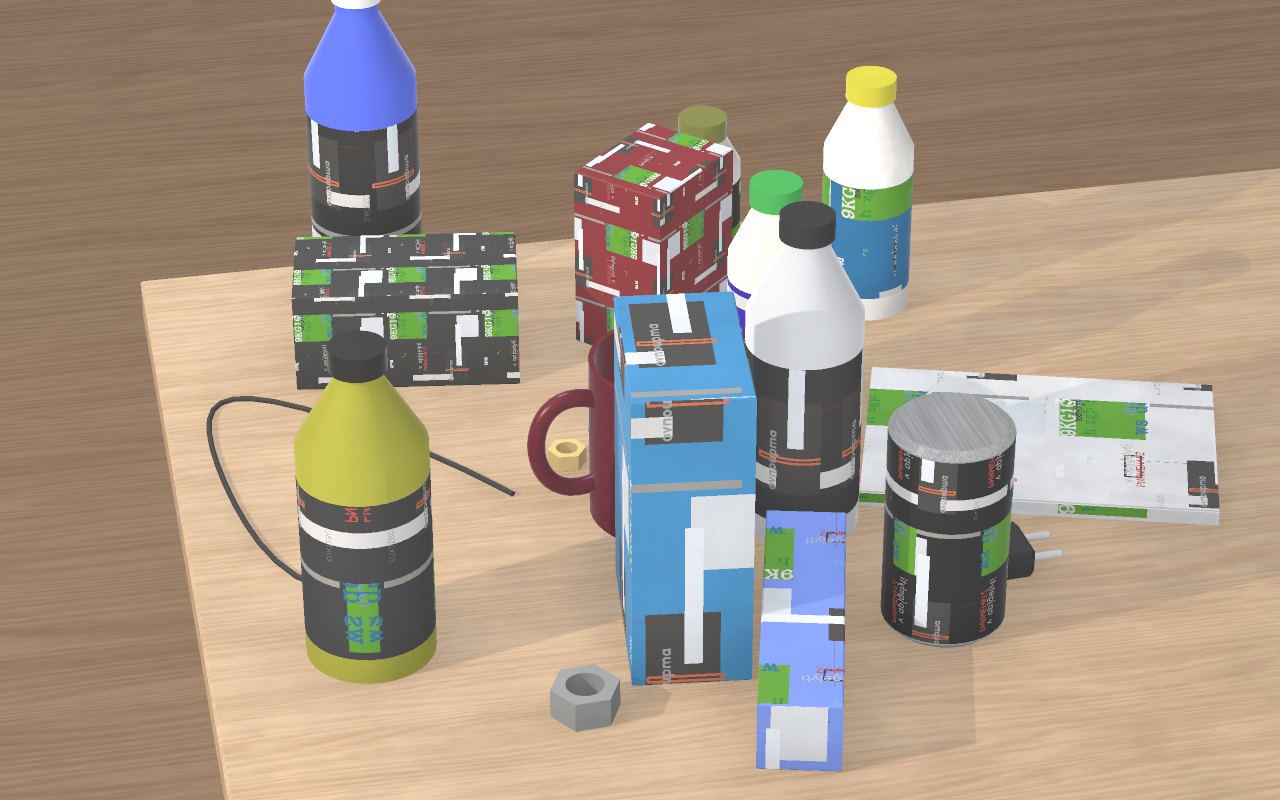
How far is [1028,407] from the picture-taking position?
2045mm

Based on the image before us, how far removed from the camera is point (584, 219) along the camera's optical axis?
2.08m

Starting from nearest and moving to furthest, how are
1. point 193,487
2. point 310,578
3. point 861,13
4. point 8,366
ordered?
point 310,578 < point 193,487 < point 8,366 < point 861,13

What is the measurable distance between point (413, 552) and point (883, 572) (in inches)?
9.91

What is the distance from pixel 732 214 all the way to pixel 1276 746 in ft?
1.85

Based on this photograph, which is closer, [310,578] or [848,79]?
[310,578]

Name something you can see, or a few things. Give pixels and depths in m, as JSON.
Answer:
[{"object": "book", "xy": [1077, 442], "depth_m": 2.012}, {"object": "can", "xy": [947, 518], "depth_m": 1.809}]

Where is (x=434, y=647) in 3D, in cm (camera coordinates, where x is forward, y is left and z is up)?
(185.1, 10.8, -13.0)

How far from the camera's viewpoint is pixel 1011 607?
188.8cm

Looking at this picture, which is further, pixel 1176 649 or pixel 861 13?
pixel 861 13

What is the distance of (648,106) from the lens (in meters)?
4.31

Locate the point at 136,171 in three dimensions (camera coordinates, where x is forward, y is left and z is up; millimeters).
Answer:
(4163, 594, 270)

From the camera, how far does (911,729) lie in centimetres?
179.5

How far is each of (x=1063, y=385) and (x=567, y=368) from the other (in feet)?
0.96

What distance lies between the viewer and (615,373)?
1.84m

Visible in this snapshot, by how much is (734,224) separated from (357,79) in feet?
0.86

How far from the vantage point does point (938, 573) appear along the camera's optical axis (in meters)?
1.83

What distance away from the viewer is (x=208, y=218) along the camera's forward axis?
4063 millimetres
